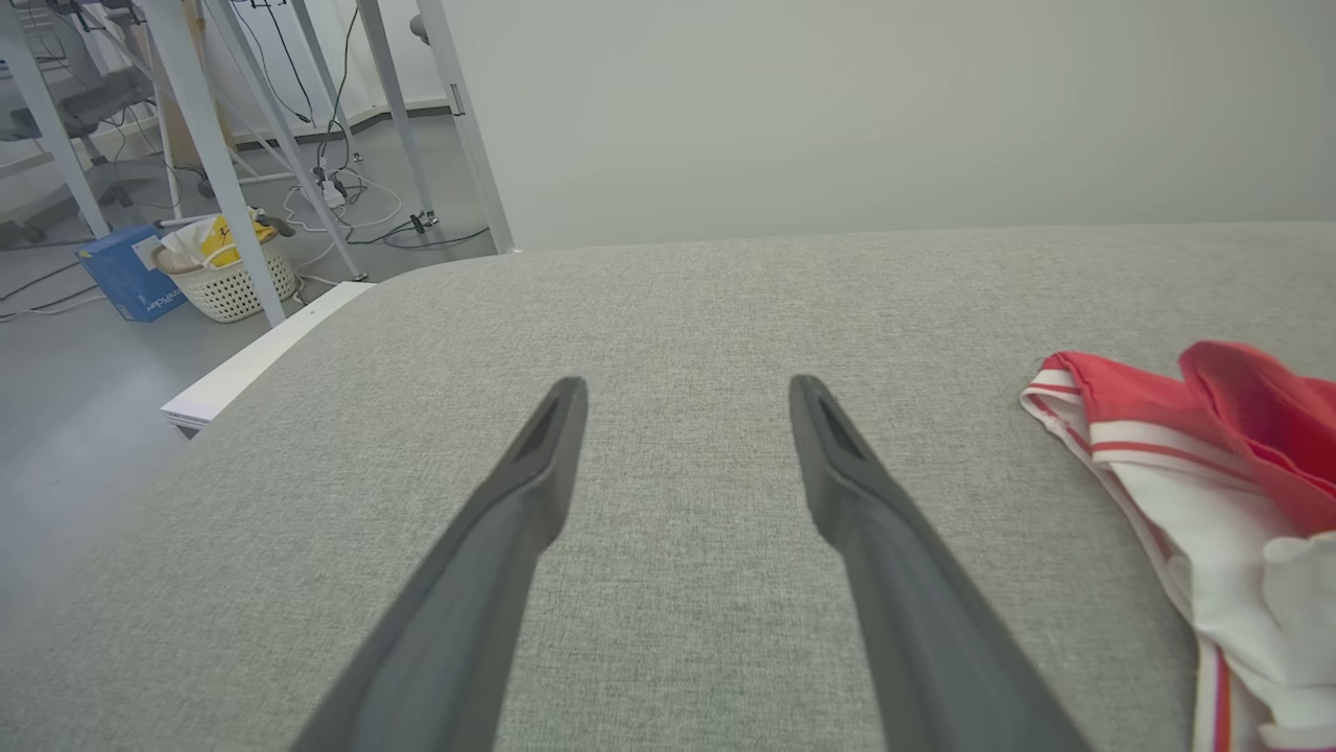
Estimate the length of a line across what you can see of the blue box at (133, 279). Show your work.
True size ≈ 23.0 cm
Endpoints: (111, 234), (153, 318)
Apparent size = √((153 − 111)² + (318 − 234)²) = 94 px
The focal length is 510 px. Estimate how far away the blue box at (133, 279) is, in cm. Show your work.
Distance from the camera = focal length × true size ÷ apparent size = 510 × 23.0 ÷ 94 = 124.8 cm
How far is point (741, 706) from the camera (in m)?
0.152
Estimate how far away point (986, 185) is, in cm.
57.7
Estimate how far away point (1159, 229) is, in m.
0.366
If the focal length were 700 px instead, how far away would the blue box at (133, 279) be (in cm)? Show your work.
Distance from the camera = focal length × true size ÷ apparent size = 700 × 23.0 ÷ 94 = 171.3 cm
